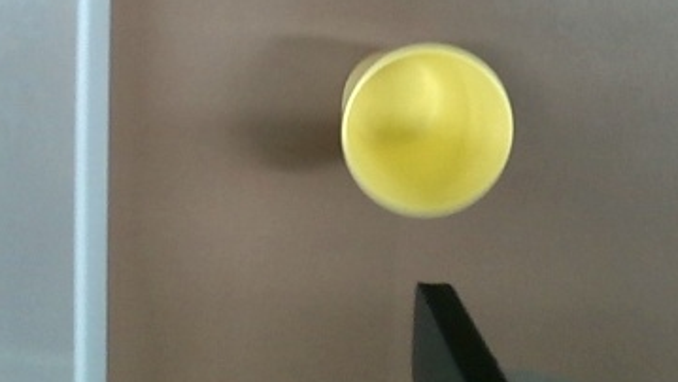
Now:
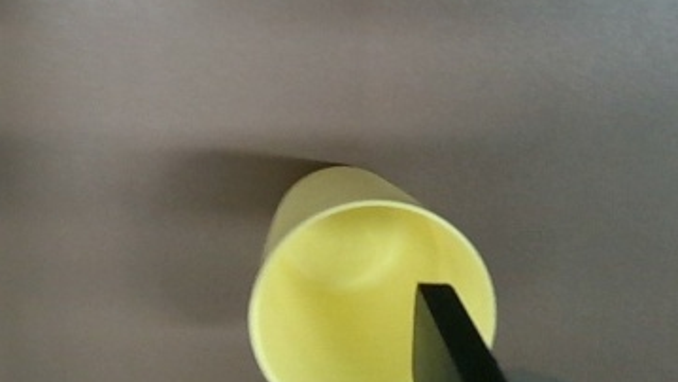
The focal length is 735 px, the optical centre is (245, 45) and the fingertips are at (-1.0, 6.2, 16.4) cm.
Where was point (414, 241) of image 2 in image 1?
[452, 90]
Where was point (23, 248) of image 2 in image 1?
[151, 114]
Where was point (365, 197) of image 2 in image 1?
[419, 47]
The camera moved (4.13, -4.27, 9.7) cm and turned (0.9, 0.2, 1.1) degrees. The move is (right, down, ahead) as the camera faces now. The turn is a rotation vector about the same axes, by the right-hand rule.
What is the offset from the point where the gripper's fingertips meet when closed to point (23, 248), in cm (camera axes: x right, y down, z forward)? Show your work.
Match in image 1: (151, 114)
Lens distortion: small
Without the rotation = (151, 114) rotated by (-0.9, -0.2, -1.1) degrees = (150, 128)
Shift in x = 150 - 23 = 127 px
Pixels from centre = 150 - 245 = -95 px
Depth = (focal length × move right - pixels from centre × move ahead) / shift = (735 × 4.13 - (-95) × 9.7) / 127 = (3035.55 - (-921.5)) / 127 = 3957.05 / 127 = 31.2 cm
Right of the camera = (x - centre x) × depth / focal length = (23 - 245) × 31.2 / 735 = -9.4 cm
Down from the camera = (y - centre y) × depth / focal length = (248 - 45) × 31.2 / 735 = 8.6 cm
Offset = (right, down, depth) - fingertips = (-9.4, 8.6, 31.2) - (-1.0, 6.2, 16.4) = (-8.4, 2.4, 14.8) cm
Would closing now pinch that exact spot? no
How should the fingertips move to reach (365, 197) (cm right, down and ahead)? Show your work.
Match in image 1: (419, 47)
Lens distortion: small
Without the rotation = (419, 47) rotated by (-0.9, -0.2, -1.1) degrees = (416, 55)
Shift in y = 55 - 197 = -142 px
Pixels from centre = 55 - 45 = 10 px
Depth = (focal length × move down - pixels from centre × move ahead) / shift = (735 × (-4.27) - 10 × 9.7) / (-142) = (-3138.45 - 97) / (-142) = -3235.45 / (-142) = 22.8 cm
Right of the camera = (x - centre x) × depth / focal length = (365 - 245) × 22.8 / 735 = 3.7 cm
Down from the camera = (y - centre y) × depth / focal length = (197 - 45) × 22.8 / 735 = 4.7 cm
Offset = (right, down, depth) - fingertips = (3.7, 4.7, 22.8) - (-1.0, 6.2, 16.4) = (4.7, -1.5, 6.4) cm
Would closing now pinch that exact spot? no
